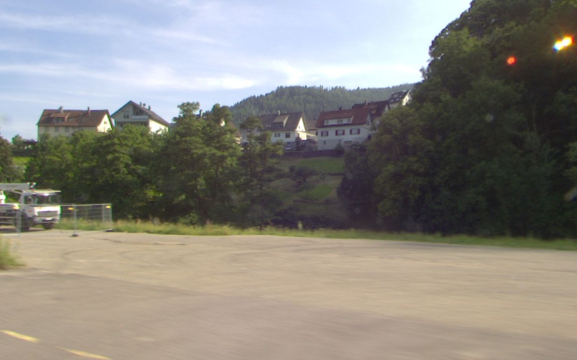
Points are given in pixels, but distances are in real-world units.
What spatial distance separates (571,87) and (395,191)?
94.6ft

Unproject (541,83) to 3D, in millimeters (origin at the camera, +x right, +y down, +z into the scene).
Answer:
(36363, -13351, 69035)

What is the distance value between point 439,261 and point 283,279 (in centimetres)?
909

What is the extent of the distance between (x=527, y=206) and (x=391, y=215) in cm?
2276

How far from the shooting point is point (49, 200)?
3905 cm

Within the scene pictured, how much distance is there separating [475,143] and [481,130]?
9.91 ft

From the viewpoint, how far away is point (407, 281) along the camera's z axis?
1234 cm

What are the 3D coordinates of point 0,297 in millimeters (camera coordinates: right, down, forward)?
(-4847, 1912, 8378)

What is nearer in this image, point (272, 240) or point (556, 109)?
point (272, 240)

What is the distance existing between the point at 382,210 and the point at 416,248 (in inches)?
1833

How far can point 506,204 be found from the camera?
59.8 metres

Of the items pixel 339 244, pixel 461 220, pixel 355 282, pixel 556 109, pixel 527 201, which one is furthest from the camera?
pixel 461 220

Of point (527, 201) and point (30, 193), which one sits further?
point (527, 201)

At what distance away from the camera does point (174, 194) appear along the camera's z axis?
79916 mm

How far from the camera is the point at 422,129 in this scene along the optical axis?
7522 cm

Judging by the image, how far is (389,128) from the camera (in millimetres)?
69721

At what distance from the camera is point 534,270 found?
1624 centimetres

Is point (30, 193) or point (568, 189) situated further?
point (568, 189)

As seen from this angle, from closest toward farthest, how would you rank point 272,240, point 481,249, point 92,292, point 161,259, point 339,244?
1. point 92,292
2. point 161,259
3. point 481,249
4. point 339,244
5. point 272,240

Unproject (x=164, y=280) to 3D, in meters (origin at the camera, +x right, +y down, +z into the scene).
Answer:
(-2.80, 2.20, 11.13)

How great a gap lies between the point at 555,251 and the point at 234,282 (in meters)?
17.2

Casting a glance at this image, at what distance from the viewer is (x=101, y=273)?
1227cm

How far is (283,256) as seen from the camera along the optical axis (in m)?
19.8
